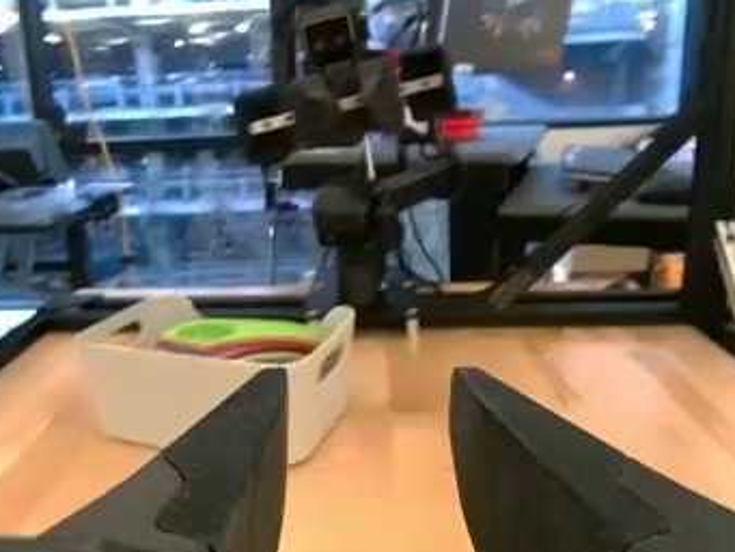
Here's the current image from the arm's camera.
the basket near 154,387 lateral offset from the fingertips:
4.7 inches left
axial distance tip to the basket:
13.8 inches
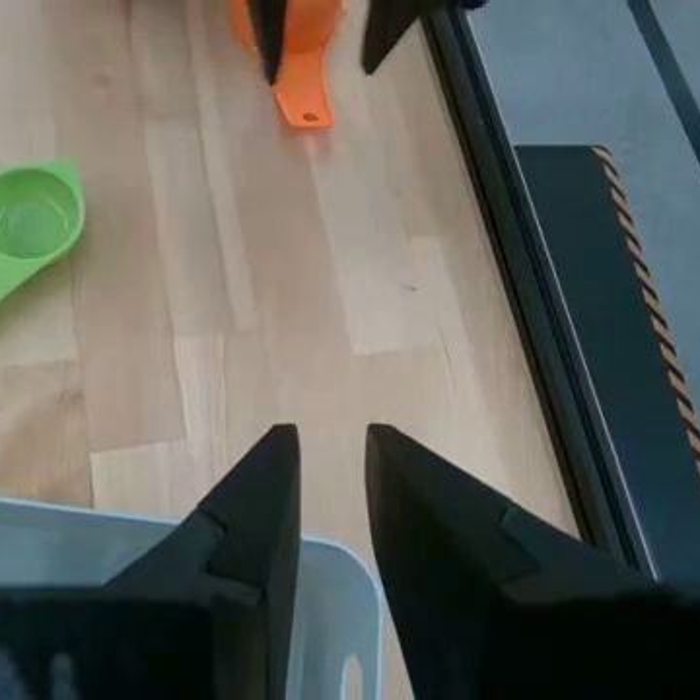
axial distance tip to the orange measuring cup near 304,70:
12.7 inches
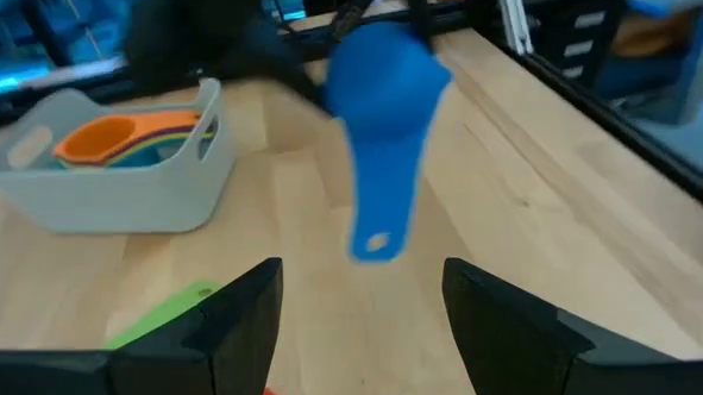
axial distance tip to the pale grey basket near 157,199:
7.8 inches
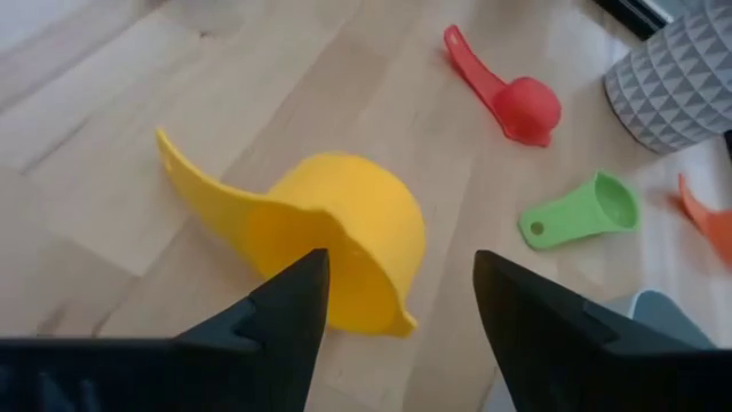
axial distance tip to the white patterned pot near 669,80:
12.1 inches
